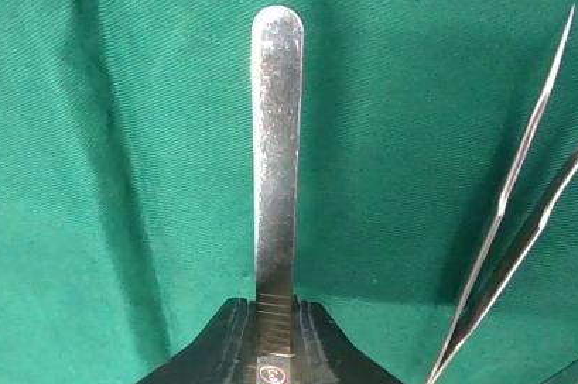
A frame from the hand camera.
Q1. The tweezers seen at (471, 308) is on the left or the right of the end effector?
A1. right

